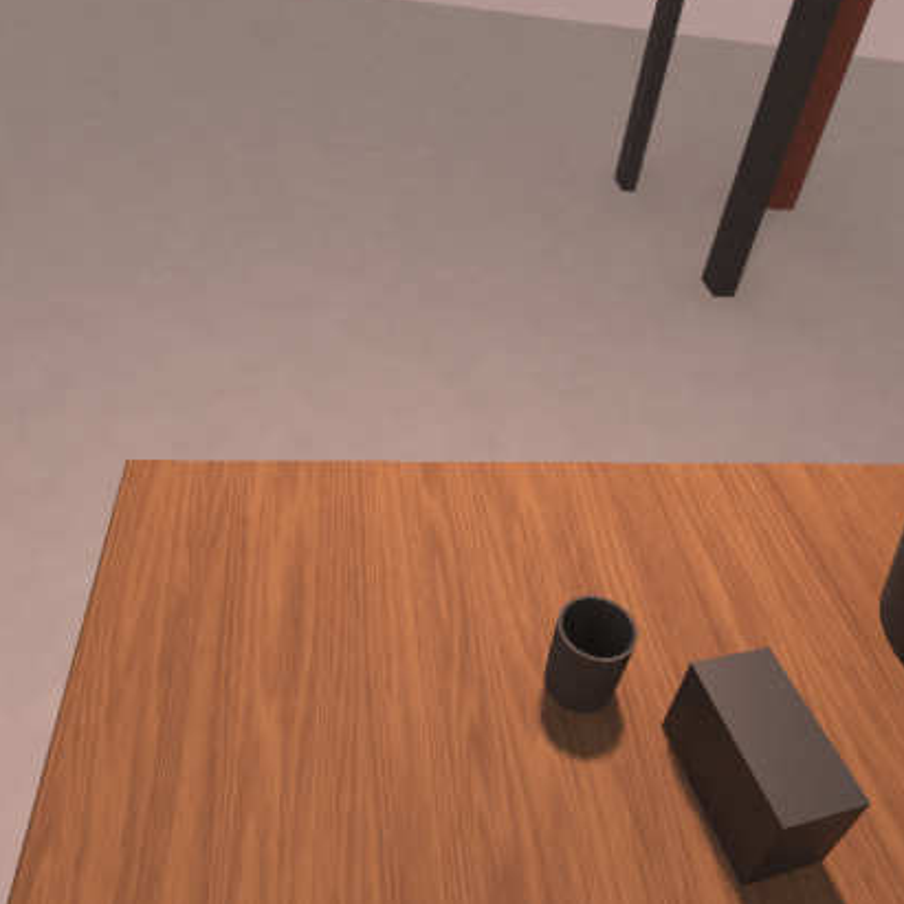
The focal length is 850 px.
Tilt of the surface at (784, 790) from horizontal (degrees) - 0 degrees
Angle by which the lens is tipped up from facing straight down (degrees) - 50 degrees
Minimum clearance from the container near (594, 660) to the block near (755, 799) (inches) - 1.0 in
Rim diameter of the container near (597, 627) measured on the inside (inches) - 1.3 in
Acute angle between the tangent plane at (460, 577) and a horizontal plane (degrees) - 0 degrees
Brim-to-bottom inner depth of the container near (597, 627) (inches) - 1.5 in
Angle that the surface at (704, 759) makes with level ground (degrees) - 90 degrees
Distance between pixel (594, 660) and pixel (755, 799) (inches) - 3.3 in
